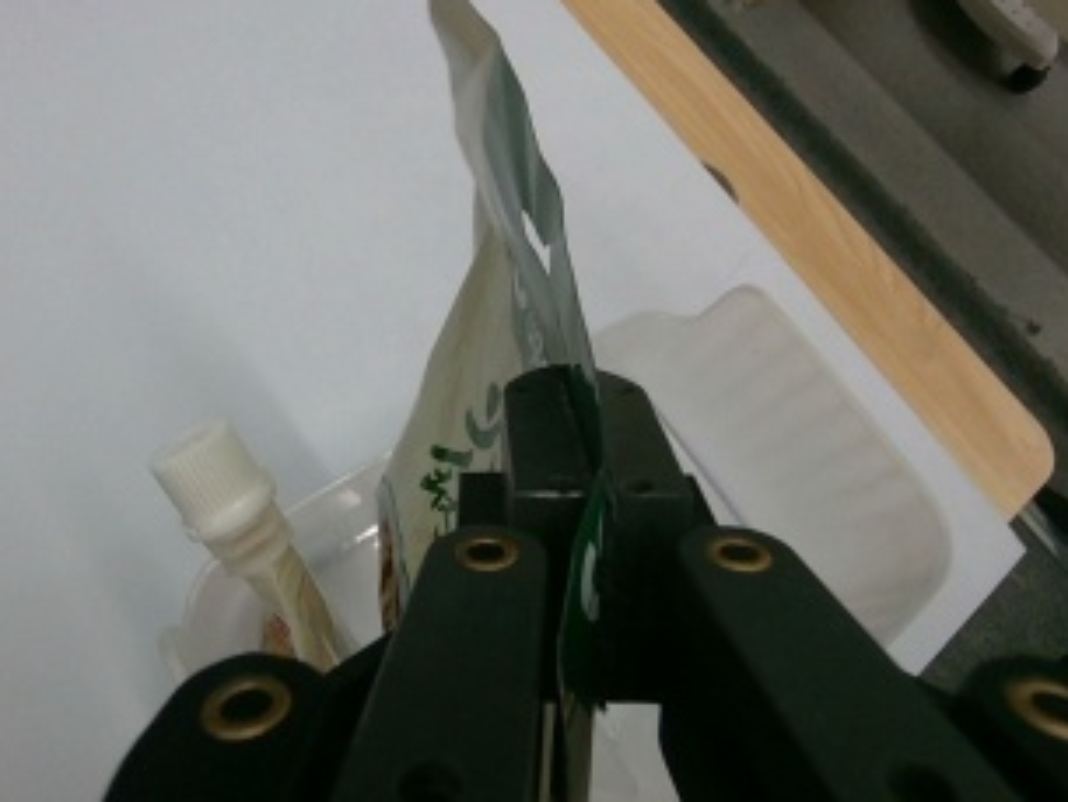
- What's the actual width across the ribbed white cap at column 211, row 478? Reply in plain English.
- About 0.6 in across.
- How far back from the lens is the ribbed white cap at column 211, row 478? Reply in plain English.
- Estimated at 5.5 in.
